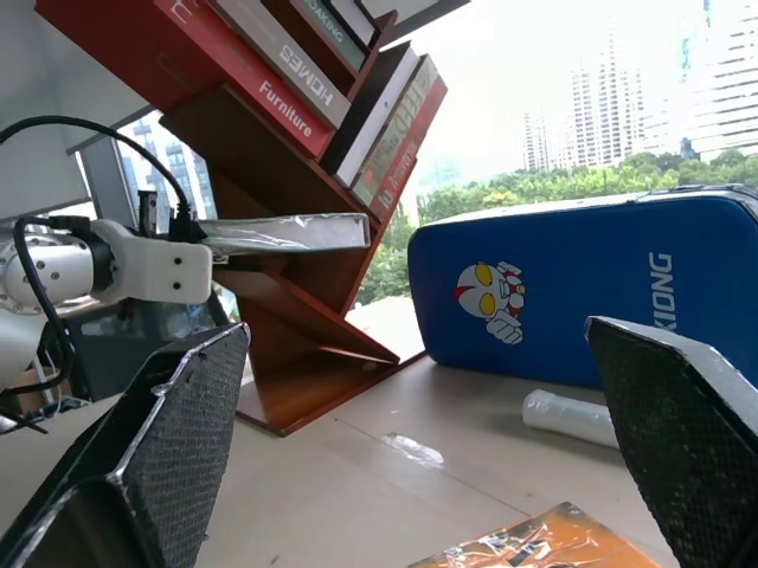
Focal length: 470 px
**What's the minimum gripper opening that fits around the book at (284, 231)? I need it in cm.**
3.1cm.

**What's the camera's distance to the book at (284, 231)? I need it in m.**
0.405m.

